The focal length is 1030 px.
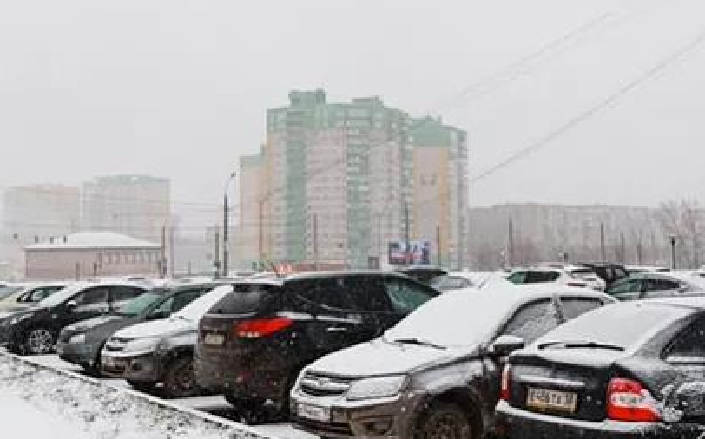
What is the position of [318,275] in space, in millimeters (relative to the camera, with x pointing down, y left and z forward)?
(627, 382, 11639)

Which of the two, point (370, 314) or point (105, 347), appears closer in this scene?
point (370, 314)

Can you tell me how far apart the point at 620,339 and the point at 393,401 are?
2145 mm

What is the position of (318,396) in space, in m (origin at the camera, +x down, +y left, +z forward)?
(1.59, 0.30, 9.26)

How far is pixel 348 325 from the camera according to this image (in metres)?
11.4

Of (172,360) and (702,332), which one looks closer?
(702,332)

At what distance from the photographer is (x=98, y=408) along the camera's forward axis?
1263 cm

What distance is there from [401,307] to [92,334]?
23.2 feet

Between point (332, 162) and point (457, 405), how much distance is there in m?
70.2

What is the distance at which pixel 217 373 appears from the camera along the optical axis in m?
11.4

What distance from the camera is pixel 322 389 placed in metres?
9.26

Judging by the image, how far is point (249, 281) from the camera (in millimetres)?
11767

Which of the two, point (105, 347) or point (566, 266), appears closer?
point (105, 347)

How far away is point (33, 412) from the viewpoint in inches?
503

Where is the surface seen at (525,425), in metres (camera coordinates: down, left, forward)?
(1.50, -1.25, 7.49)

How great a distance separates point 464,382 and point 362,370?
896mm

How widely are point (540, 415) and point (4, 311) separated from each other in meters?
21.3

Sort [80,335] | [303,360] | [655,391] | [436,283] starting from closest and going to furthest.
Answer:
[655,391] → [303,360] → [80,335] → [436,283]

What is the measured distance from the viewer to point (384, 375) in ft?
28.9

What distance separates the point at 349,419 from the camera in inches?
346

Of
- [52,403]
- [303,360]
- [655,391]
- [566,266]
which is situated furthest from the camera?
[566,266]

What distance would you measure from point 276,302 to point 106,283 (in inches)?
451

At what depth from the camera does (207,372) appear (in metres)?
11.5
